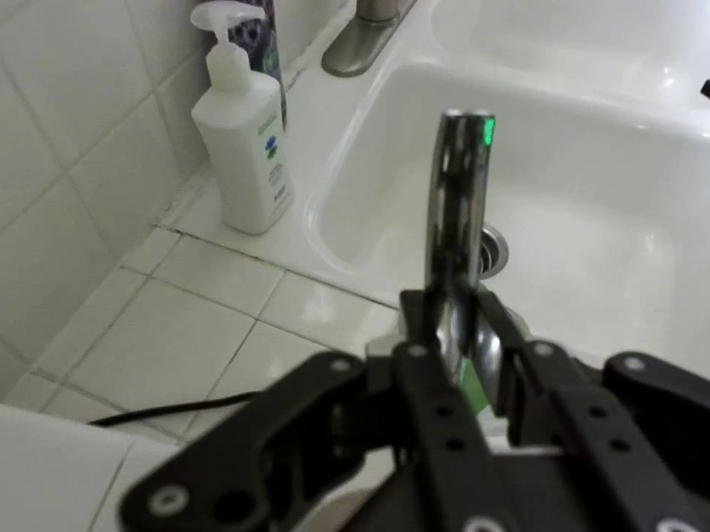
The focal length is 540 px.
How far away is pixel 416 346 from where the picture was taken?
0.128 meters

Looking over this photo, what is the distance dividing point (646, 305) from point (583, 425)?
26.78 inches

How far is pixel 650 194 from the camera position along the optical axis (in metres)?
0.728

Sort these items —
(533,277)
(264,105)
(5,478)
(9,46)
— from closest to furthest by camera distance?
(5,478), (9,46), (264,105), (533,277)

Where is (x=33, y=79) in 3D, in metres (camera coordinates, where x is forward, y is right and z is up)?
(0.359, -0.213, 0.124)

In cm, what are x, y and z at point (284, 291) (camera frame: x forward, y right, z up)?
(48.3, -6.3, -2.3)

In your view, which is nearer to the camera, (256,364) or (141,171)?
(256,364)

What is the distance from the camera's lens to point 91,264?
46.6 cm

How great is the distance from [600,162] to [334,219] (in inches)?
15.35

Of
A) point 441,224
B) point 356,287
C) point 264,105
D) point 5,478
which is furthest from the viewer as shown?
point 356,287

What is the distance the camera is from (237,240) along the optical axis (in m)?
0.517

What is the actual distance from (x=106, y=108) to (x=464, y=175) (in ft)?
1.176

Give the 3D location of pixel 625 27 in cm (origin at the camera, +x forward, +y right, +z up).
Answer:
(95.7, 47.5, 41.9)

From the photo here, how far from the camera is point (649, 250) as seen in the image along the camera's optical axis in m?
0.733

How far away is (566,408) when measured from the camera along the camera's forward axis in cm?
9.8

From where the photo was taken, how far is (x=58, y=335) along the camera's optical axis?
454mm

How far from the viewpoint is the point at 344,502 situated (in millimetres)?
325

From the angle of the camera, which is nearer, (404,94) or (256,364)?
(256,364)

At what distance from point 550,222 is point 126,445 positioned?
0.705 m

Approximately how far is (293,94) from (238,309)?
31.9 centimetres

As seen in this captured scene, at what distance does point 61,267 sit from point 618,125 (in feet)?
2.147

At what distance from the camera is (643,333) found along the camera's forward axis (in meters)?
0.663

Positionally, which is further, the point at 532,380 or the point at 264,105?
the point at 264,105
